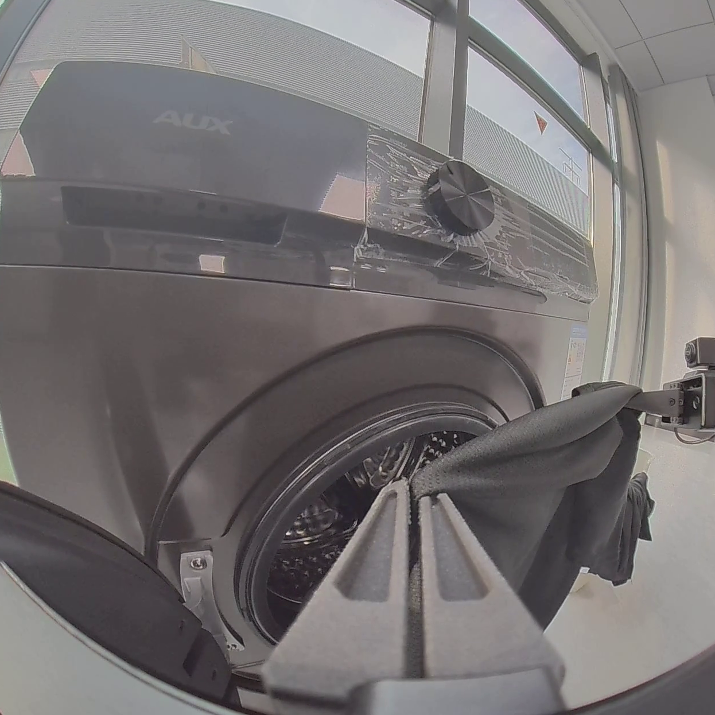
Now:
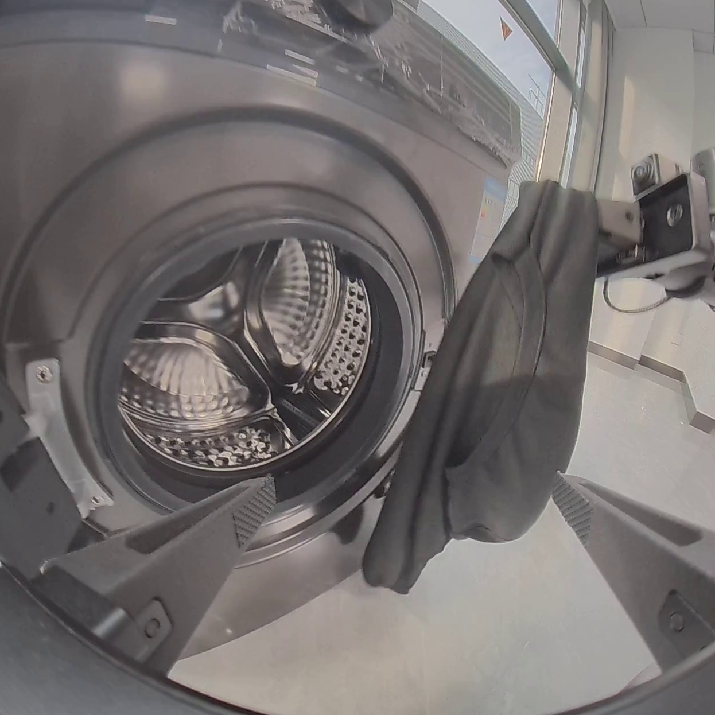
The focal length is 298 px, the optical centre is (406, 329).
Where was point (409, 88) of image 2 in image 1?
[510, 274]
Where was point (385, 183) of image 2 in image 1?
[492, 364]
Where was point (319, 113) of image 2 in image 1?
[440, 322]
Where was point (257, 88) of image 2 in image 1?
[387, 312]
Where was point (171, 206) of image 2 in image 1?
[317, 428]
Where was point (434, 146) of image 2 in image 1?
[530, 317]
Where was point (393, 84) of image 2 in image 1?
[498, 276]
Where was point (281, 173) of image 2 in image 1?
[409, 381]
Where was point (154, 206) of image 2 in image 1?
[302, 430]
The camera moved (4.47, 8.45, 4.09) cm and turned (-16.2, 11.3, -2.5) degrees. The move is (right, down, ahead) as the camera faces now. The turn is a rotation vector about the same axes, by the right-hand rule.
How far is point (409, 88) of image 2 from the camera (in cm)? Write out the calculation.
Same point in image 1: (510, 274)
Lens distortion: too large to triangulate
Depth: about 21.1 cm
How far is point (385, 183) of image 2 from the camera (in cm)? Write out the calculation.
Same point in image 1: (492, 364)
Lens distortion: too large to triangulate
Depth: about 24.8 cm
